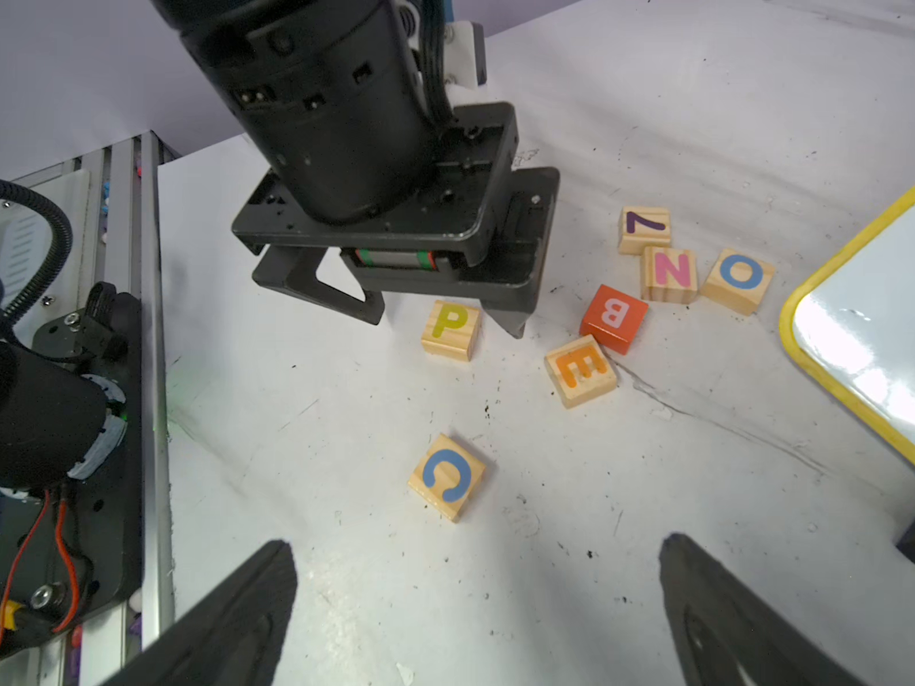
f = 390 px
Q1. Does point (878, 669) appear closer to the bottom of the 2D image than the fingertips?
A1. Yes.

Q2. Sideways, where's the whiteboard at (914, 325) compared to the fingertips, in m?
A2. Roughly 0.198m right.

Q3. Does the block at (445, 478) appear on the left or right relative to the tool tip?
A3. Confirmed: left.

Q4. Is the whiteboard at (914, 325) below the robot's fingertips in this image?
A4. No.

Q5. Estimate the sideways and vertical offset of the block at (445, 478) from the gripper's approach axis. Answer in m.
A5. The gripper should go 0.014m left and 0.059m down.

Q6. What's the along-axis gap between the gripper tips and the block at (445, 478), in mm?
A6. Around 83mm forward.

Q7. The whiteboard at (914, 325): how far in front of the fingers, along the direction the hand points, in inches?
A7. Roughly 3.8in.

